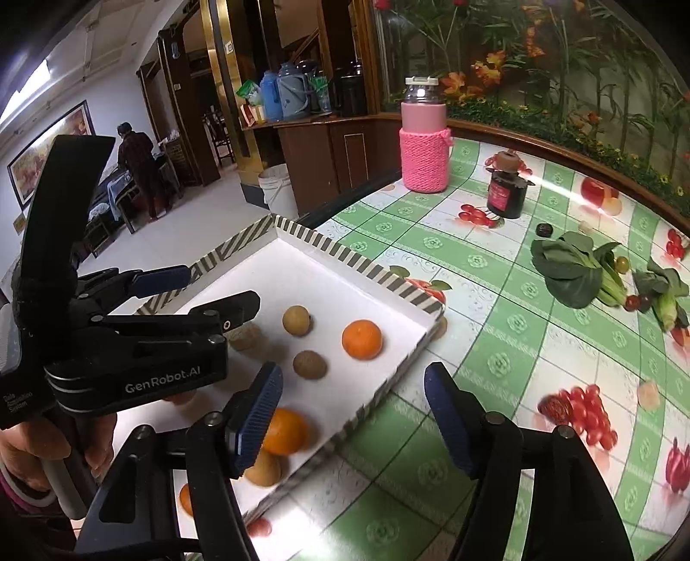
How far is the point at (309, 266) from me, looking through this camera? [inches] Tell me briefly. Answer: The point at (309, 266) has a depth from the camera of 10.9 inches.
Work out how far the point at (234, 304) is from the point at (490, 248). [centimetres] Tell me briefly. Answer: Taking depth into account, the point at (234, 304) and the point at (490, 248) are 27.9 centimetres apart.
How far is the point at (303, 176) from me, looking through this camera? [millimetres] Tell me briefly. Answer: Along the camera's viewing axis, the point at (303, 176) is 1505 millimetres out.
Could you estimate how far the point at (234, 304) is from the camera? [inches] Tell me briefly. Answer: Along the camera's viewing axis, the point at (234, 304) is 5.5 inches out.
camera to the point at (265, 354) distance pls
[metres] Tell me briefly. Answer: Relative to the camera, the point at (265, 354) sits at a depth of 0.211 metres.
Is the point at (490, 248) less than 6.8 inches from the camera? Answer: no
